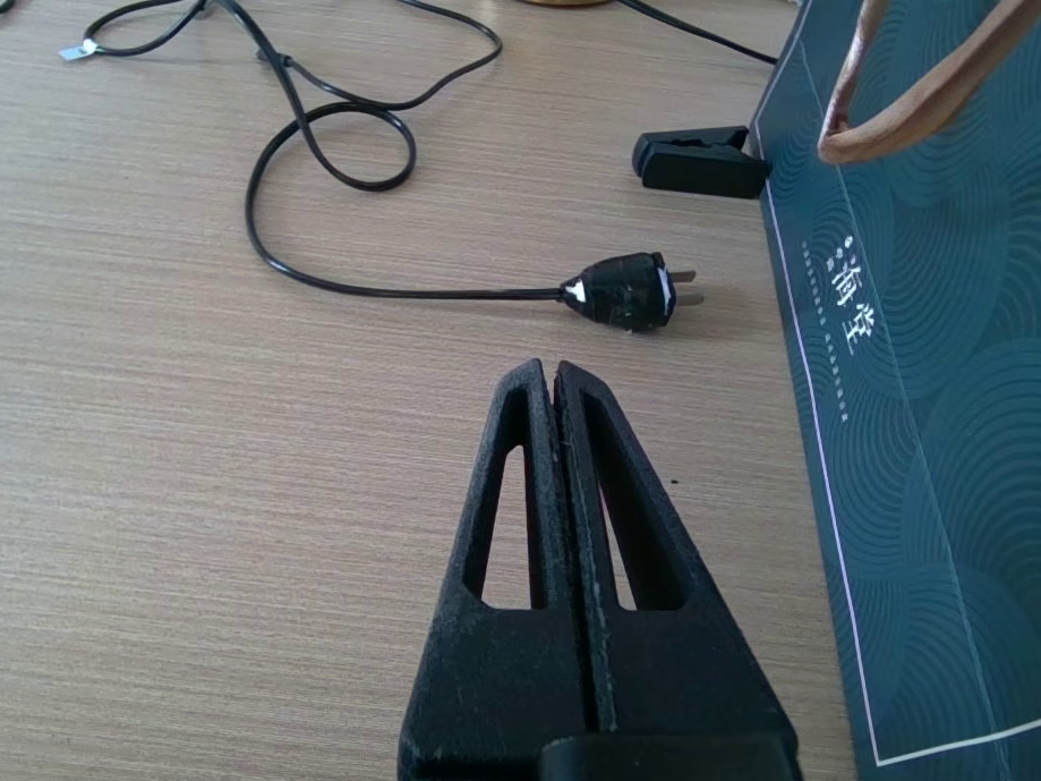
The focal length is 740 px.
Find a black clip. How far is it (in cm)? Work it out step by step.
Pixel: (684, 160)
Edge pixels: (633, 162), (766, 162)
Apparent size = 766 − 633 = 133 px
Real size ≈ 5.2 cm
Depth = focal length × real size / apparent size = 740 × 5.2 / 133 = 28.9 cm
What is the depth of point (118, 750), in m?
0.184
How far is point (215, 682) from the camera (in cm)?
19.3
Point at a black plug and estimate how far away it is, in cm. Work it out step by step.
Pixel: (624, 293)
Edge pixels: (622, 257), (638, 330)
Apparent size = √((638 − 622)² + (330 − 257)²) = 75 px
Real size ≈ 2.5 cm
Depth = focal length × real size / apparent size = 740 × 2.5 / 75 = 24.7 cm
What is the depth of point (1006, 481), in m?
0.154
